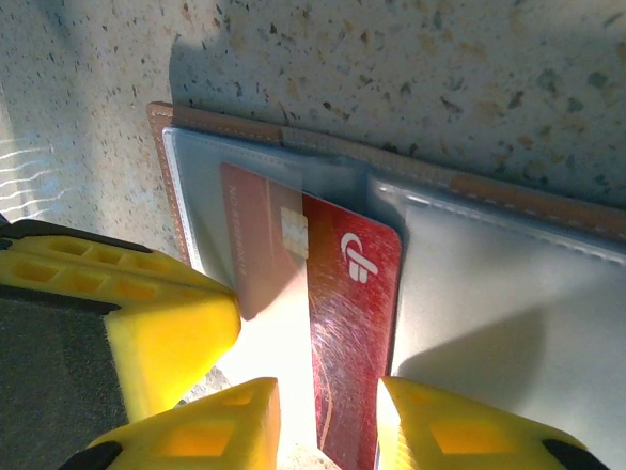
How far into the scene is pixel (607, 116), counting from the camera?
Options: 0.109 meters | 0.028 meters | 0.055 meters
0.055 meters

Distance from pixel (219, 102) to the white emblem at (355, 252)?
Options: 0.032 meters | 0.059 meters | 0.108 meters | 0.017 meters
0.059 meters

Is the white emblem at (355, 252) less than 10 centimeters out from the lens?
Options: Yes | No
Yes

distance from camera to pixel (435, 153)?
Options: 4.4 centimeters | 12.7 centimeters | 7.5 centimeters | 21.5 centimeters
7.5 centimeters

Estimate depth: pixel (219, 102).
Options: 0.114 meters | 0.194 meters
0.114 meters

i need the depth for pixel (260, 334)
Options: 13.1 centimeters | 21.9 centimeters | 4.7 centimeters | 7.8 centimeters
13.1 centimeters

